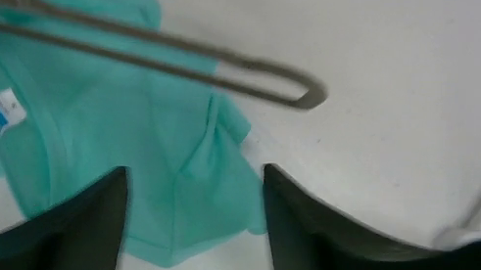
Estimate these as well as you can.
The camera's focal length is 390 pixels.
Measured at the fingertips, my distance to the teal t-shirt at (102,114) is twenty-one centimetres.
